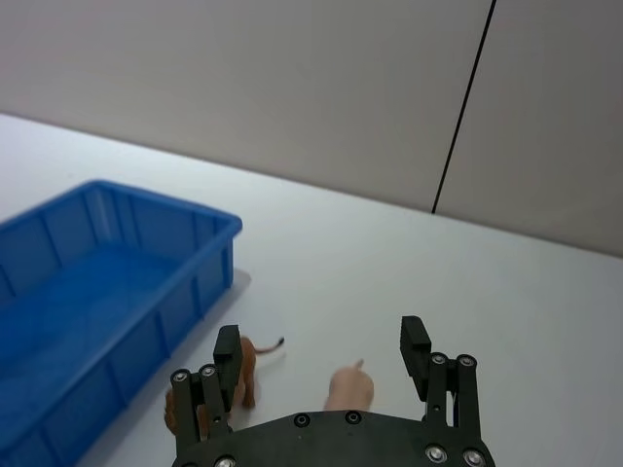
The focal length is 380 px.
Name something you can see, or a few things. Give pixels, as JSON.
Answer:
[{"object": "small pale pink plastic pig", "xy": [350, 390]}]

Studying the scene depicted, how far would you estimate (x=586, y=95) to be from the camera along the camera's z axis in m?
0.479

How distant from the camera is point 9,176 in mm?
512

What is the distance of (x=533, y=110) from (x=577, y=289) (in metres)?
0.237

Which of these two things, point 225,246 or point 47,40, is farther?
point 47,40

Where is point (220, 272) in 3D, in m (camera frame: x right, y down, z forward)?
(-0.084, 0.036, 0.348)

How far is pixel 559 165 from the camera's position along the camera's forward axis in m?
0.521

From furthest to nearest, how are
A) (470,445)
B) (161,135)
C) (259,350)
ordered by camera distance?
(161,135)
(259,350)
(470,445)

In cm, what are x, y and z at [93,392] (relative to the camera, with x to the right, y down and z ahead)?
(-12.8, 9.3, 22.2)

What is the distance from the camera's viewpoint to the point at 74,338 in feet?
0.996

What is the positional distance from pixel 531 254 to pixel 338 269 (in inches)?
10.27

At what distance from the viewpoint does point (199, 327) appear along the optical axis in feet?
1.069

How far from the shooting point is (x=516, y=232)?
57.3cm

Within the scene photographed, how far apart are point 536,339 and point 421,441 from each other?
0.318m

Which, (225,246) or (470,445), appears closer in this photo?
(470,445)

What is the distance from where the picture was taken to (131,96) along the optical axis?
602 mm

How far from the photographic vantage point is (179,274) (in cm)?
27.7

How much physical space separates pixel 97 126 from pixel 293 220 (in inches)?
16.23
